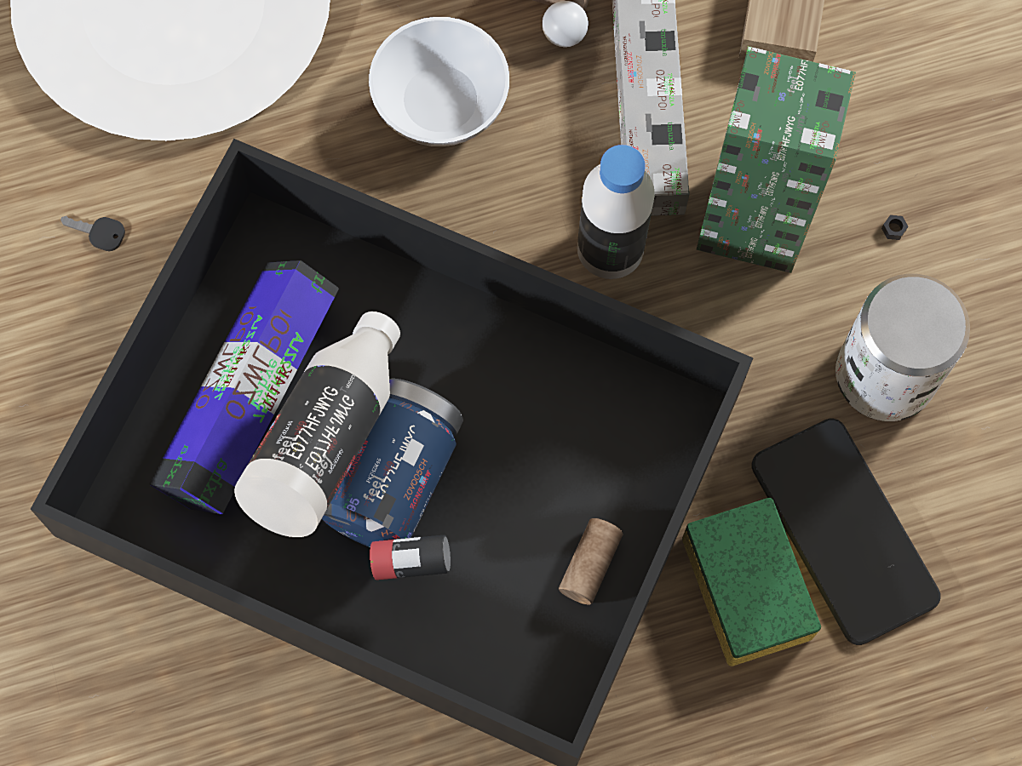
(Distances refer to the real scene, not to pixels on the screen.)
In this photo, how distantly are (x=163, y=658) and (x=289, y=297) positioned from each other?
0.870ft

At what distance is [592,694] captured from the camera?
4.374ft

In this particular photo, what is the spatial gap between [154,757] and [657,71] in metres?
0.61

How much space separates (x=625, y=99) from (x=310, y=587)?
0.43m

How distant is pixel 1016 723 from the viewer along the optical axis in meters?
1.33

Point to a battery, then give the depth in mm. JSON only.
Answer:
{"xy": [410, 557], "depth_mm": 1293}

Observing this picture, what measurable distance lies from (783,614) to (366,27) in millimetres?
554

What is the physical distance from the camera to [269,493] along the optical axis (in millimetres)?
1240

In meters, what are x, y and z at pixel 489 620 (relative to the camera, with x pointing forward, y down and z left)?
(1.349, 0.165, 0.015)

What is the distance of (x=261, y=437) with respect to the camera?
135.2 cm

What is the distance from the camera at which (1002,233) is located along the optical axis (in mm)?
1448

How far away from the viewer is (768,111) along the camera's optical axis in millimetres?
1260

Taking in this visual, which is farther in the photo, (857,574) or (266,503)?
(857,574)

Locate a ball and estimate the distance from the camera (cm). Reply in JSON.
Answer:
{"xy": [565, 24], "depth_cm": 146.4}

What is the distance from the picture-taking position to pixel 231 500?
137.5cm

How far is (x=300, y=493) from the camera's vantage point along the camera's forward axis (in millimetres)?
1228

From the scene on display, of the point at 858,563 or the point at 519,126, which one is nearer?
the point at 858,563

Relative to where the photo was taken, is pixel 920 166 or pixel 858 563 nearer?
pixel 858 563

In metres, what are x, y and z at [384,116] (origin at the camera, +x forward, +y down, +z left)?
(1.434, -0.197, 0.093)
